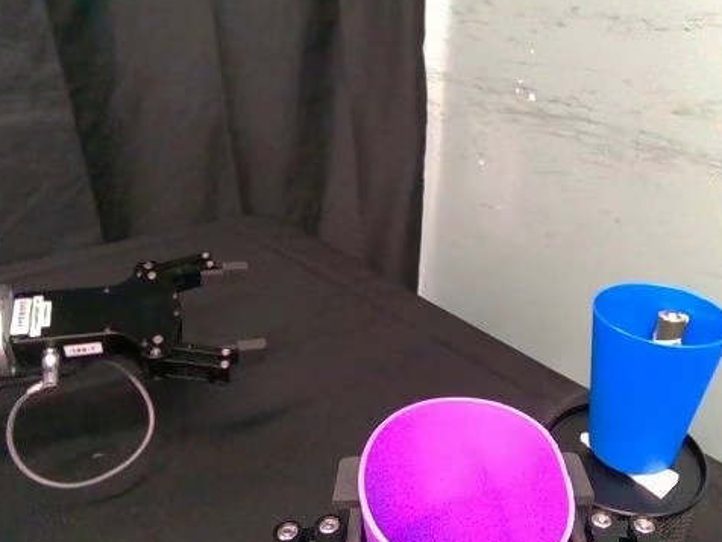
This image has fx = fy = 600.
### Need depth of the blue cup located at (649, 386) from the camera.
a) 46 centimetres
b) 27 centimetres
b

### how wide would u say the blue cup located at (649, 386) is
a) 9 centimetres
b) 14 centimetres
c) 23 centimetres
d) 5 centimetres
d

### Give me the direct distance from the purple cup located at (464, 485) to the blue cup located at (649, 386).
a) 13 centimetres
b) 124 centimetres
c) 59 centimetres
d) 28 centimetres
a

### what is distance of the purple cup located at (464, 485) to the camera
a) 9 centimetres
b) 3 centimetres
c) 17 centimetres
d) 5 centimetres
c

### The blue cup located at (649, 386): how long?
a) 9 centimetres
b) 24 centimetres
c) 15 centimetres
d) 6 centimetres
a

